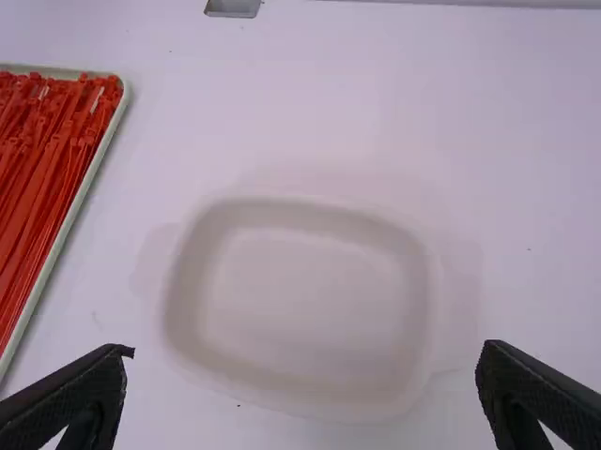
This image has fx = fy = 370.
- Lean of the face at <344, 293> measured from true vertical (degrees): 89 deg
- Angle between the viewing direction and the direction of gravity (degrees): 23 deg
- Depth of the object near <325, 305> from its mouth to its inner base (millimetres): 39 mm
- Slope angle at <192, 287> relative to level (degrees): 70 deg
